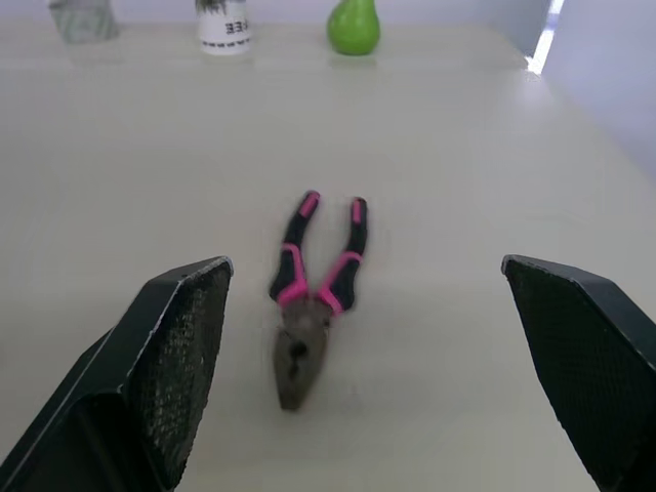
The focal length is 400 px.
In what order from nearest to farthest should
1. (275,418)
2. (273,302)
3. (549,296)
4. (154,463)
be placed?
(154,463) → (549,296) → (275,418) → (273,302)

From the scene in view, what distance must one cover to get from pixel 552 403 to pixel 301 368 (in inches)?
4.99

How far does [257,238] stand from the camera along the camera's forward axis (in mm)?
285

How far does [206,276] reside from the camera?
8.6 centimetres

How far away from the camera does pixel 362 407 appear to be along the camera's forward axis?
7.41 inches

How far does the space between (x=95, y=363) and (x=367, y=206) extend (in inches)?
9.65

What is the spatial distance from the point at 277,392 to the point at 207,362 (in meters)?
0.121

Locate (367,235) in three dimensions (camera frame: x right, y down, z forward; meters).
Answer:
(0.026, -0.008, 0.274)

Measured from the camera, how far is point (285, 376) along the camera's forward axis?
18.9 centimetres

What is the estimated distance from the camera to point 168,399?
2.58 inches

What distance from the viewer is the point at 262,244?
0.280 meters

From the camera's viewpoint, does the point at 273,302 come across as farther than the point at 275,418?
Yes

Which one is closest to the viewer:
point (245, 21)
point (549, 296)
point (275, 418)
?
point (549, 296)

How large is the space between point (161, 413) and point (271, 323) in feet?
0.550

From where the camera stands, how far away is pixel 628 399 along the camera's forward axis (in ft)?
0.200

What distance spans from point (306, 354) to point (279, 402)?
0.025m

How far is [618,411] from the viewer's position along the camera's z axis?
63 mm

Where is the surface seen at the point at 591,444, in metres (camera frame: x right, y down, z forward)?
(0.046, 0.034, 0.069)

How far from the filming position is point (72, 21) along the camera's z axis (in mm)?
531

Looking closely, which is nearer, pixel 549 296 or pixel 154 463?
pixel 154 463

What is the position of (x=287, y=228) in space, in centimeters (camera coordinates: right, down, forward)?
(-2.8, -1.3, 27.4)

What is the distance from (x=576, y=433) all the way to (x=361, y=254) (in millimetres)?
189

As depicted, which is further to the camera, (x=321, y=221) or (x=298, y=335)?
(x=321, y=221)
